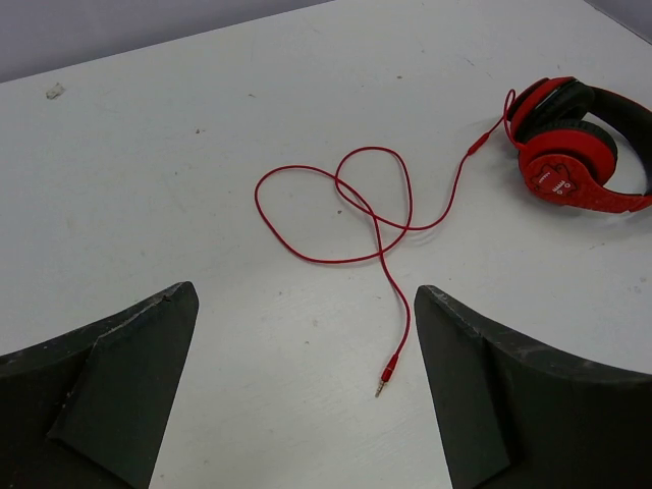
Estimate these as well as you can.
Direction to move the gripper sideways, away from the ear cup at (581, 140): left.
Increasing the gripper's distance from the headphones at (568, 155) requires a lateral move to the left.
